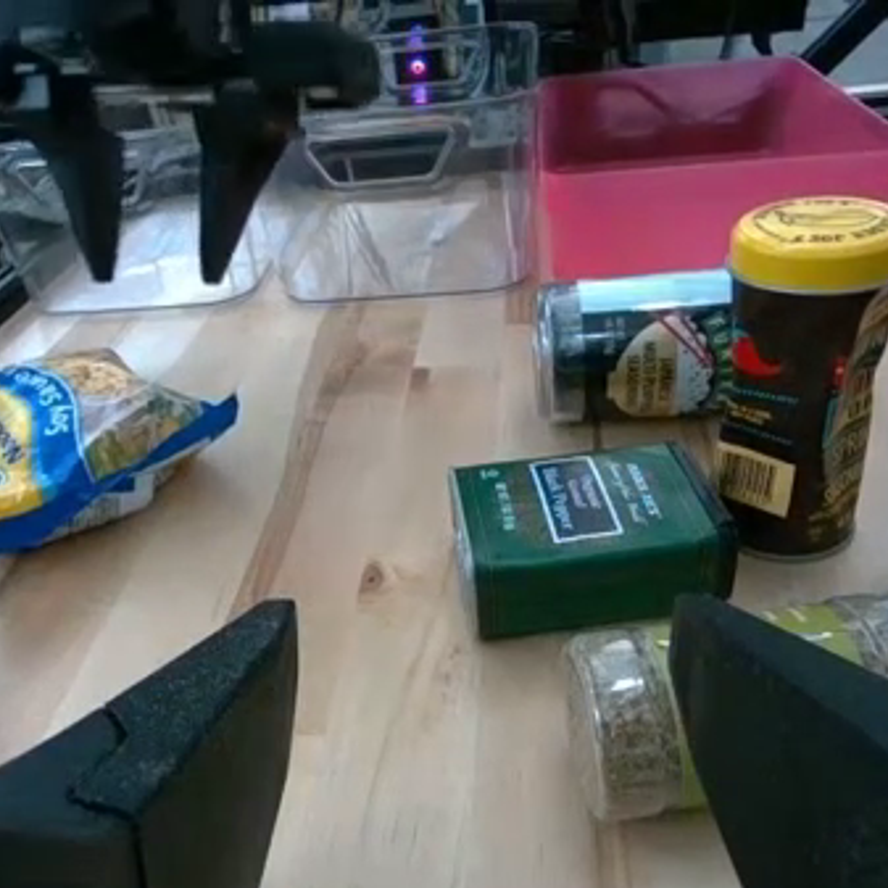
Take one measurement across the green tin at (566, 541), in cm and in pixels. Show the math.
Physical span ≈ 8.2 cm
Edges: (460, 555), (730, 521)
Span in pixels = sqrt((730 - 460)^2 + (555 - 521)^2) = 272 px
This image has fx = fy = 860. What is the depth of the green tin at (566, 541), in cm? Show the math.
Distance from the camera = focal length * physical span / span in pixels = 860 * 8.2 / 272 = 25.9 cm
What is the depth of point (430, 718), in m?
0.248
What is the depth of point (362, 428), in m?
0.384
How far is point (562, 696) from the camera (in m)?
0.250
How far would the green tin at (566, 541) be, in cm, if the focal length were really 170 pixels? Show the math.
Distance from the camera = focal length * physical span / span in pixels = 170 * 8.2 / 272 = 5.1 cm
